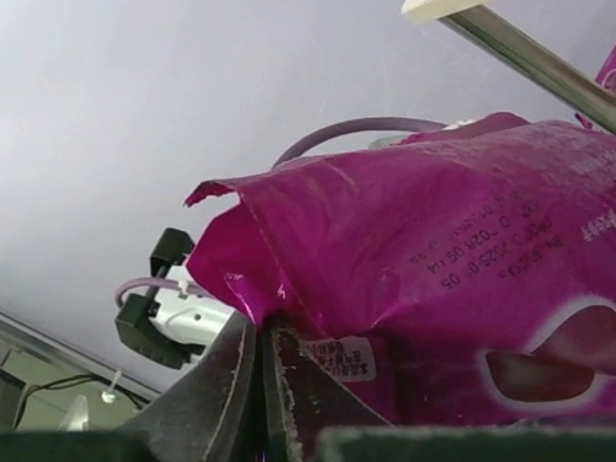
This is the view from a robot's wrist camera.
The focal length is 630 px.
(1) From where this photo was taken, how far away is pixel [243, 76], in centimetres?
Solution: 81.7
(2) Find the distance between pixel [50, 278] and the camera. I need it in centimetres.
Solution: 85.8
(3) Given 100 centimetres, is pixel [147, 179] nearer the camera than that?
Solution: yes
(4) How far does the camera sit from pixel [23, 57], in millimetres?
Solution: 788
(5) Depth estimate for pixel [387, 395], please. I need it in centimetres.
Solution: 13.1
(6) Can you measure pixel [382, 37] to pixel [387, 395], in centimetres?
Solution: 75.1
